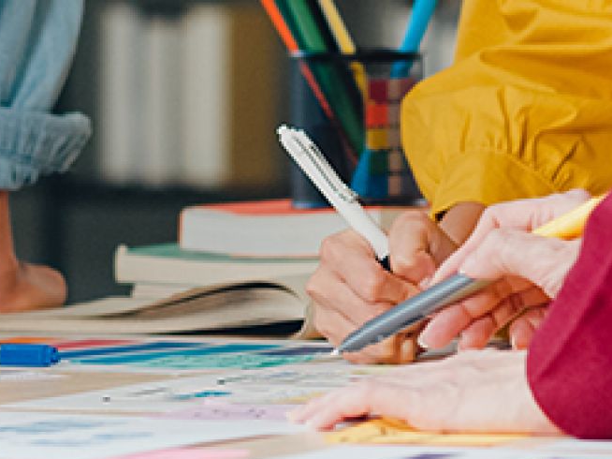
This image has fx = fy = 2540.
1. what is distance of the blurred book in background at column 266, row 227 to the camera
1.88 m
2. Estimate depth: the green book at column 200, row 266.
1.87 m
3. Depth reading at the yellow sticky note at column 413, row 436?
1.22 m
4. I need to know which of the white paper at column 203, row 392 and the open book at column 157, row 312 is farther from the camera.
The open book
5. From the yellow sticky note at column 413, row 436, how far is the white paper at column 203, row 392?
0.20 m
